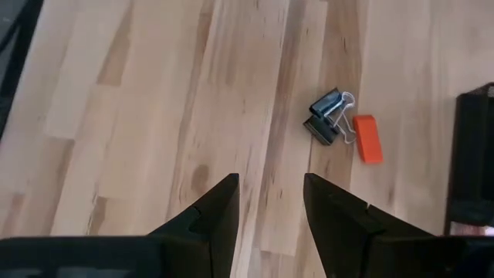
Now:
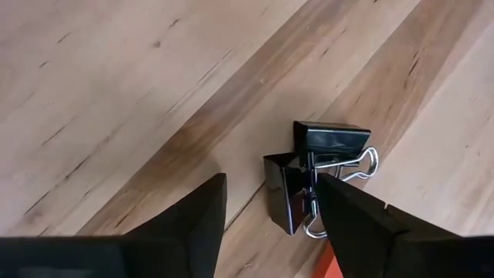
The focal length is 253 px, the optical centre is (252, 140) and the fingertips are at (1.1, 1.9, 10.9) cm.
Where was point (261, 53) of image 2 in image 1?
[278, 87]
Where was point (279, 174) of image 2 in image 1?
[311, 127]
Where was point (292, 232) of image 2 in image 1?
[332, 142]
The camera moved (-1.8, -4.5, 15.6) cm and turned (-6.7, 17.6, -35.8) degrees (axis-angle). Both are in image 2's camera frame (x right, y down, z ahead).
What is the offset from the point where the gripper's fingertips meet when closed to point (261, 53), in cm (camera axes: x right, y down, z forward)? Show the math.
Same point in image 1: (278, 87)
Lens distortion: small
With the camera's turn undone = (278, 87) rotated by (6.7, -17.6, 35.8) degrees = (240, 59)
Disparity in x = 240 - 261 = -21 px
Pixels from centre = 240 - 252 = -12 px
Depth = (focal length * move right - pixels from centre * move ahead) / disparity = (253 * (-1.8) - (-12) * 15.6) / (-21) = (-455.4 - (-187.2)) / (-21) = -268.2 / (-21) = 12.8 cm
Right of the camera = (x - centre x) * depth / focal length = (261 - 252) * 12.8 / 253 = 0.5 cm
Down from the camera = (y - centre y) * depth / focal length = (53 - 140) * 12.8 / 253 = -4.4 cm
Offset = (right, down, depth) - fingertips = (0.5, -4.4, 12.8) - (1.1, 1.9, 10.9) = (-0.6, -6.3, 1.9) cm
Between the fingers? no
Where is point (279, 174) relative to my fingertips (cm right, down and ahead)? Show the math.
Same point in image 1: (311, 127)
Lens distortion: small
With the camera's turn undone = (311, 127) rotated by (6.7, -17.6, 35.8) degrees = (243, 112)
Disparity in y = 112 - 174 = -62 px
Pixels from centre = 112 - 140 = -28 px
Depth = (focal length * move down - pixels from centre * move ahead) / disparity = (253 * (-4.5) - (-28) * 15.6) / (-62) = (-1138.5 - (-436.8)) / (-62) = -701.7 / (-62) = 11.3 cm
Right of the camera = (x - centre x) * depth / focal length = (279 - 252) * 11.3 / 253 = 1.2 cm
Down from the camera = (y - centre y) * depth / focal length = (174 - 140) * 11.3 / 253 = 1.5 cm
Offset = (right, down, depth) - fingertips = (1.2, 1.5, 11.3) - (1.1, 1.9, 10.9) = (0.1, -0.4, 0.4) cm
Between the fingers? yes
